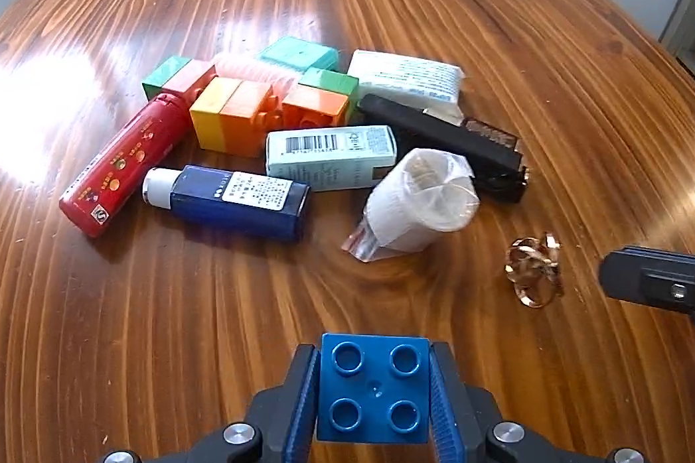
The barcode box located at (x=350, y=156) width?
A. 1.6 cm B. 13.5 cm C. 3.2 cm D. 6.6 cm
C
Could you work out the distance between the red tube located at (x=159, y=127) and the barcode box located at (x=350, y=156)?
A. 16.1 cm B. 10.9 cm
B
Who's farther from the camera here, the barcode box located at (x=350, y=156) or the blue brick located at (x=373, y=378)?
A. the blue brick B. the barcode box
B
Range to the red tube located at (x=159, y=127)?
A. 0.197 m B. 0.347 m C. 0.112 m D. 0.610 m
A
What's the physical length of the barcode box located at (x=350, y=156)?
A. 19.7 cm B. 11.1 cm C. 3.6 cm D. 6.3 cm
D
